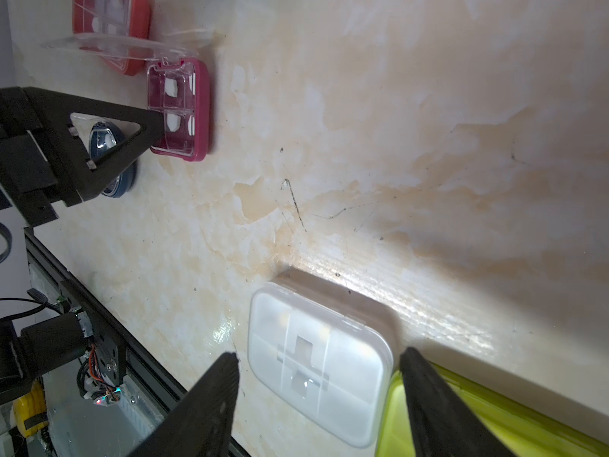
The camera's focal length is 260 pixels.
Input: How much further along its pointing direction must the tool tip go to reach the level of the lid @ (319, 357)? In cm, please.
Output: 4.2 cm.
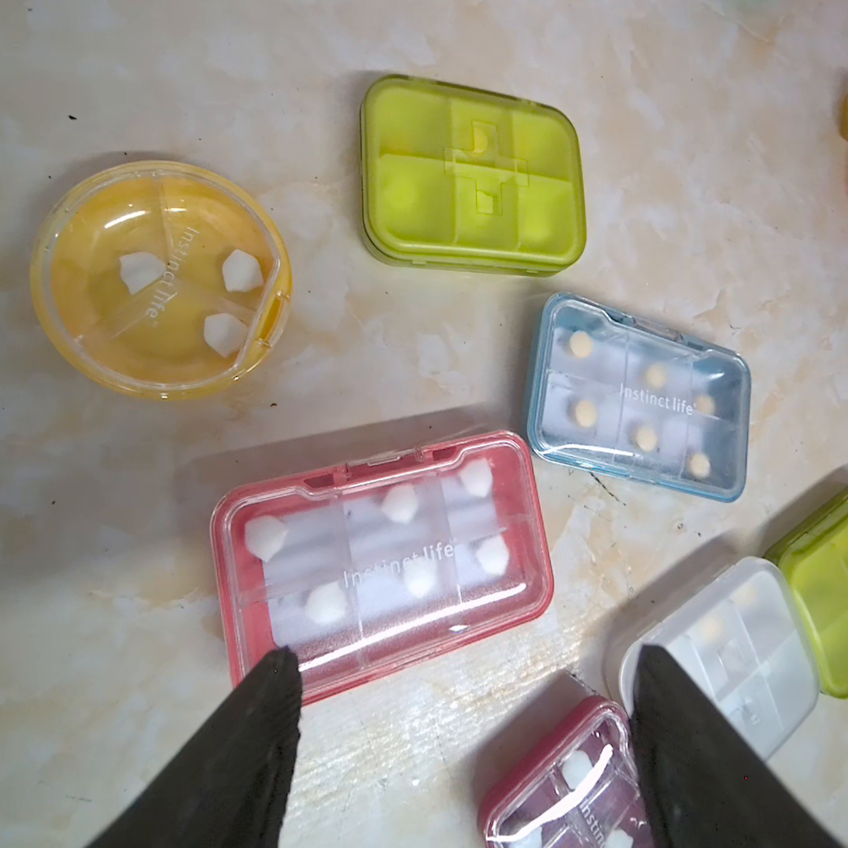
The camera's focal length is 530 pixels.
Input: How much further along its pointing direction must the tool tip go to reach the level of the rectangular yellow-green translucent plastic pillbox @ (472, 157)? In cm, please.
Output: 17.1 cm.
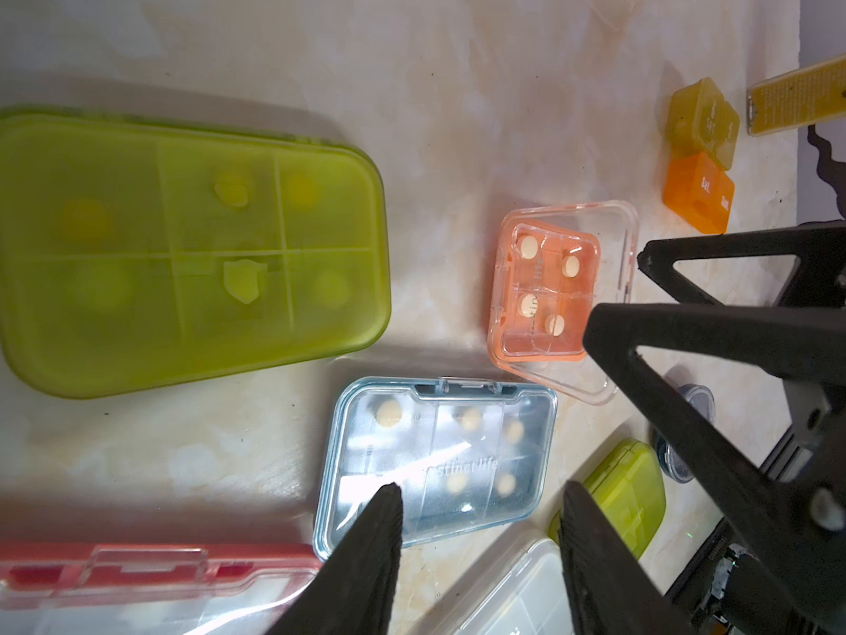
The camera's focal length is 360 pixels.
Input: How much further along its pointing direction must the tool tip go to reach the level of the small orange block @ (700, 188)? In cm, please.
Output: 20.2 cm.
